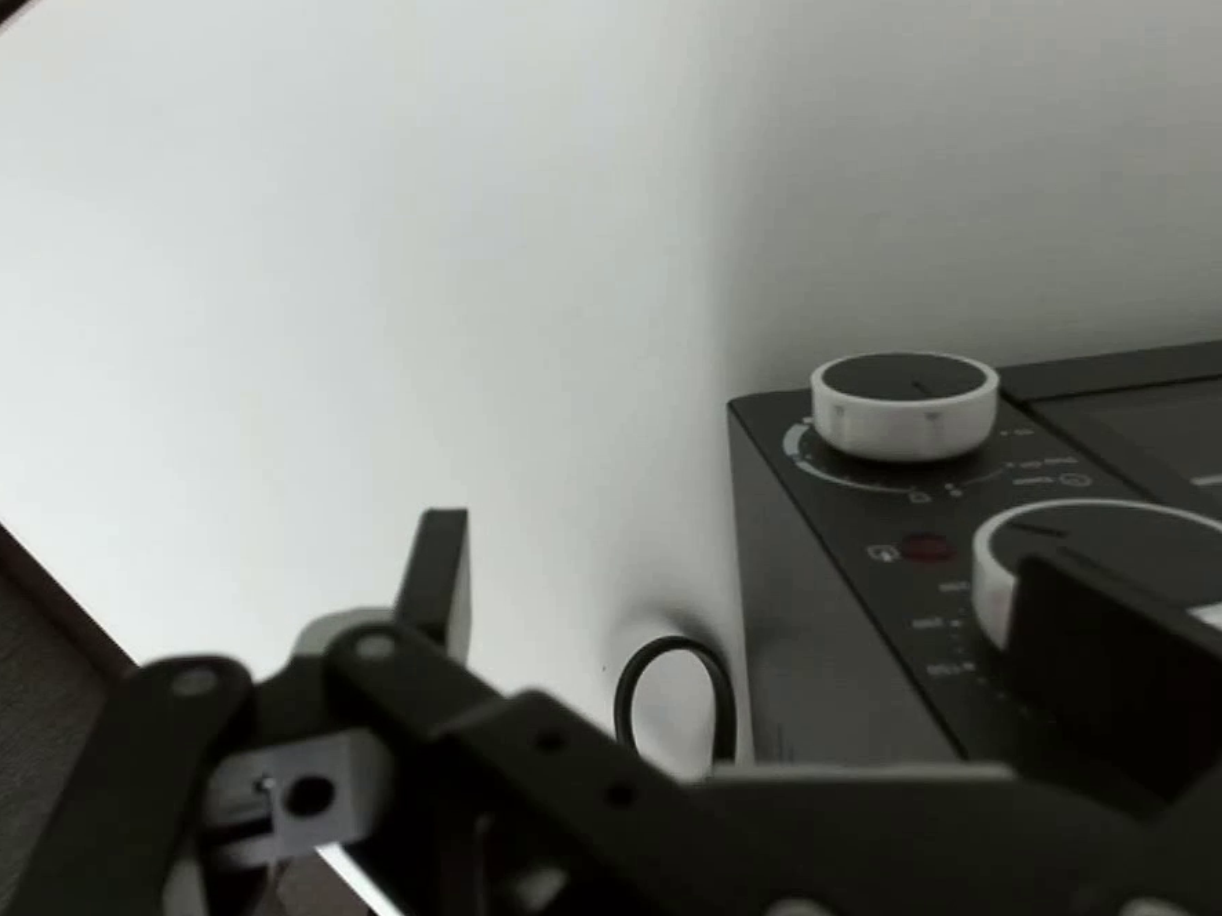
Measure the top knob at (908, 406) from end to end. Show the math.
Real span ≈ 4.0 cm
Edge pixels: (813, 406), (995, 406)
Apparent span = 995 - 813 = 182 px
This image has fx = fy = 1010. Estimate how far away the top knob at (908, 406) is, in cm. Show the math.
Depth = focal length · real span / apparent span = 1010 · 4.0 / 182 = 22.2 cm
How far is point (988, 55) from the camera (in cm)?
29.1
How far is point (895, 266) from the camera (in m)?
0.308
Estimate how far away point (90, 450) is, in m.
0.311
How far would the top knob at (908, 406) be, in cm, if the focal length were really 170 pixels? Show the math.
Depth = focal length · real span / apparent span = 170 · 4.0 / 182 = 3.7 cm
